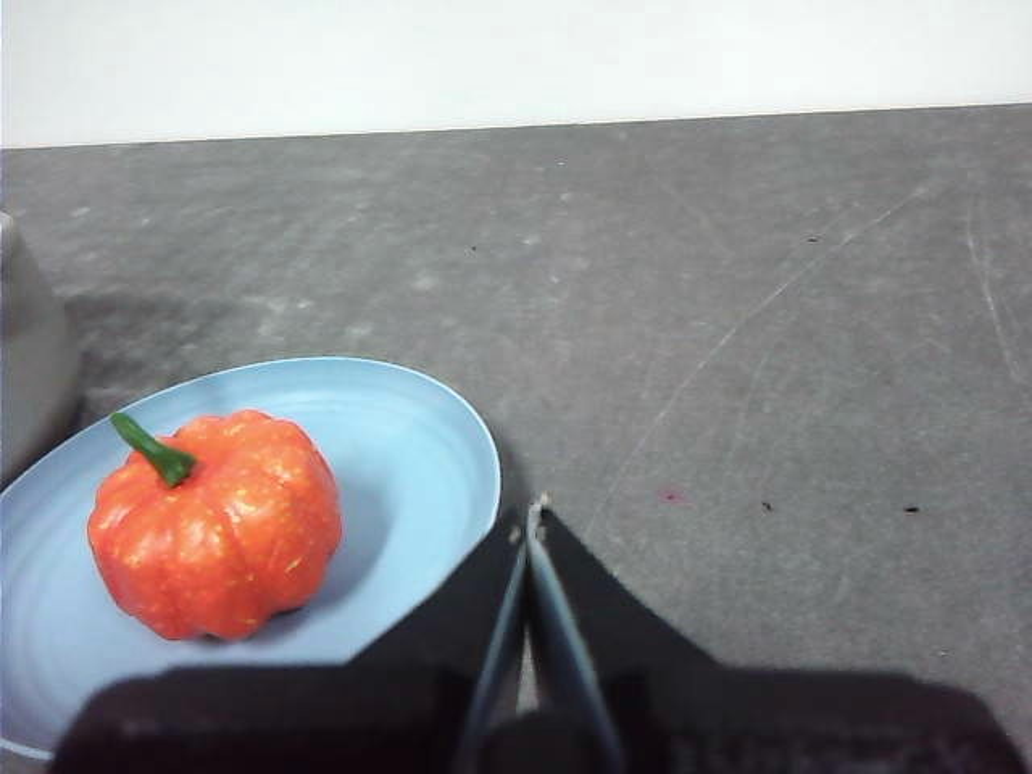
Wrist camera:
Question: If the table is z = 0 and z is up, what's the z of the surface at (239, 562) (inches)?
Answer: approx. 1.7 inches

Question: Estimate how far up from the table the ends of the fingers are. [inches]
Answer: approx. 4.5 inches

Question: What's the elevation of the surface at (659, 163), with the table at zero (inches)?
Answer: approx. 0.0 inches

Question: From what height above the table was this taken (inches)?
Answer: approx. 8.4 inches

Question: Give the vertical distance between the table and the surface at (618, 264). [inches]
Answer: approx. 0.0 inches

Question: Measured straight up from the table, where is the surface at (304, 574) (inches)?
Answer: approx. 1.0 inches

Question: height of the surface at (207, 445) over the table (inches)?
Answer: approx. 2.3 inches

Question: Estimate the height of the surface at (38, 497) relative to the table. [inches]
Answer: approx. 0.7 inches

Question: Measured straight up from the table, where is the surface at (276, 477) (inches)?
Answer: approx. 2.2 inches

